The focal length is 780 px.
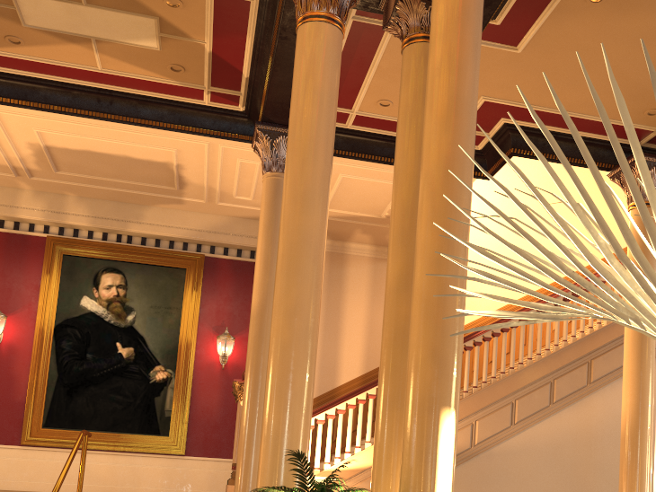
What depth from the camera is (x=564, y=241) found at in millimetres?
15401

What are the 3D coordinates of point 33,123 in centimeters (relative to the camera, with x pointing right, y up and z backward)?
(-378, 151, -1090)

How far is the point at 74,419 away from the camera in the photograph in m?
12.8

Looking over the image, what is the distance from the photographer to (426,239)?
5.07m

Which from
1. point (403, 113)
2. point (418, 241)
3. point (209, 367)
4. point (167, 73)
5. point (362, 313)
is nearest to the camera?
point (418, 241)

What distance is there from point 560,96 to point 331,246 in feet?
21.5

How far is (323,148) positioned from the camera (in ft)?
19.6

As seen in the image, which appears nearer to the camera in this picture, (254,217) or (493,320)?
(254,217)

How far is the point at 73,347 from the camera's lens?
43.0ft

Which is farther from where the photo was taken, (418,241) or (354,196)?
(354,196)

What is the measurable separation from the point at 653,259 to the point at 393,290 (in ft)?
14.7

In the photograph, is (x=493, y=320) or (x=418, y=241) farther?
(x=493, y=320)

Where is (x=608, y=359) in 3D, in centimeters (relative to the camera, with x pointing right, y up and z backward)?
(402, -158, -1078)

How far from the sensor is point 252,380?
857 centimetres

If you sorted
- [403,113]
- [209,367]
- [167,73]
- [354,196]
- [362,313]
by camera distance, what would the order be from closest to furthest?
[403,113] → [167,73] → [354,196] → [209,367] → [362,313]

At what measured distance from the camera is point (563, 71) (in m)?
8.21

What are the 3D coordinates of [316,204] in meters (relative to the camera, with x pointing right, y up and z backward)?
(-0.08, 0.29, -5.84)

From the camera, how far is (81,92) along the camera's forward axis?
954 cm

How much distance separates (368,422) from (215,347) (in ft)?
14.2

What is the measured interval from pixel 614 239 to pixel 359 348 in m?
13.8

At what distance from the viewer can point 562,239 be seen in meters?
15.4

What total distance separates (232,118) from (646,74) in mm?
4638

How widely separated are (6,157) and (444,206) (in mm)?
8865
